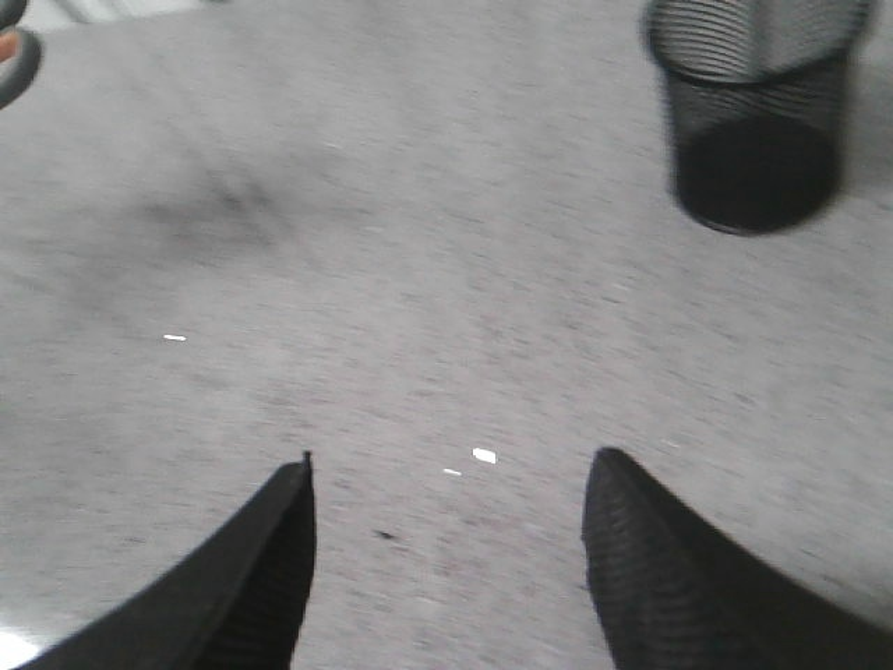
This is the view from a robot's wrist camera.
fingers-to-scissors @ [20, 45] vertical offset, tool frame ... Up by 3 inches
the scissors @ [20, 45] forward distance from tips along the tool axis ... 9 inches
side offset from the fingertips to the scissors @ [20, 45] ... Left by 8 inches
